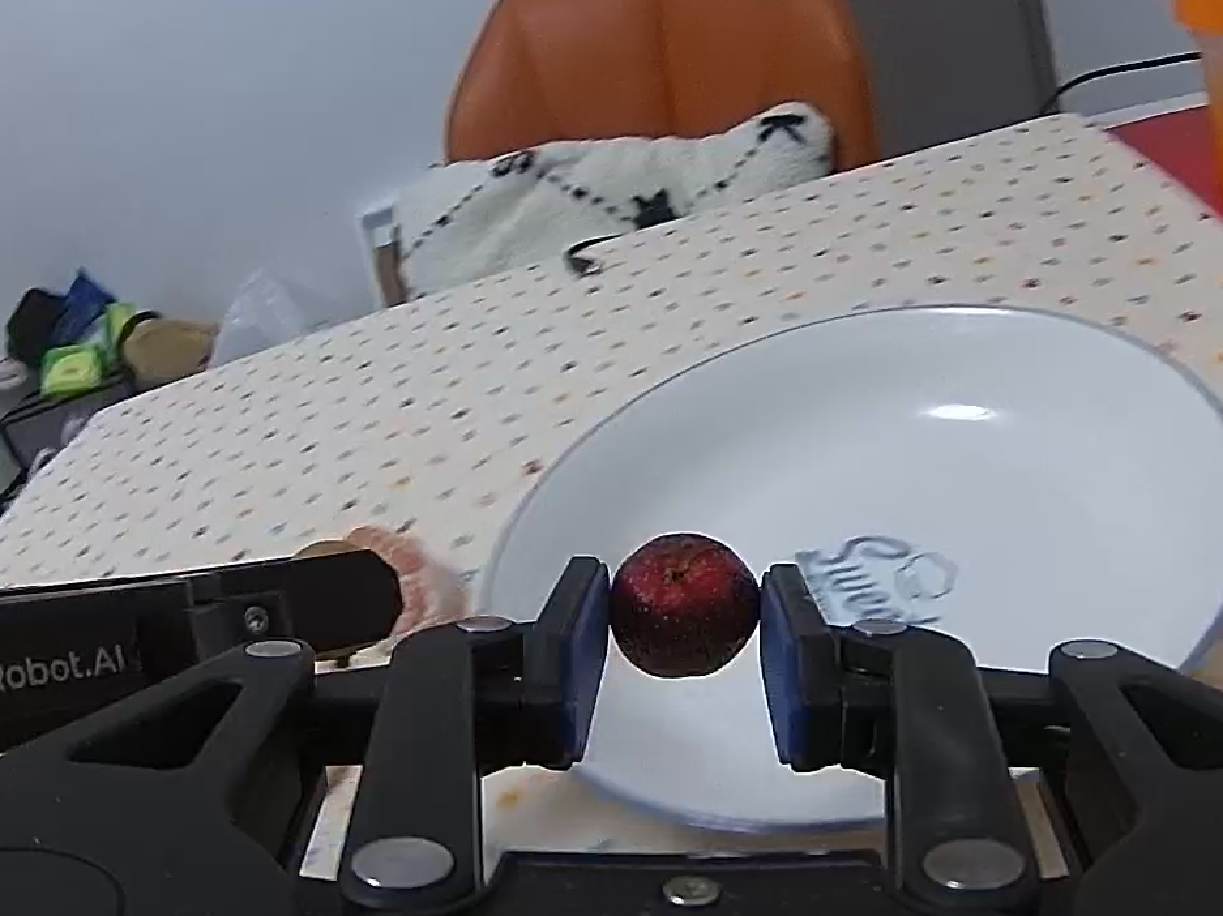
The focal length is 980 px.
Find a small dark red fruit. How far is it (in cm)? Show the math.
Position in the image: (680, 591)
Edge pixels: (684, 534), (684, 676)
Apparent size = 676 − 534 = 142 px
Real size ≈ 2.0 cm
Depth = focal length × real size ÷ apparent size = 980 × 2.0 ÷ 142 = 13.8 cm
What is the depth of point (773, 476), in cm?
32.0
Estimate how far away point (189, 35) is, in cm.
164.5
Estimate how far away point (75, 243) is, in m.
1.793
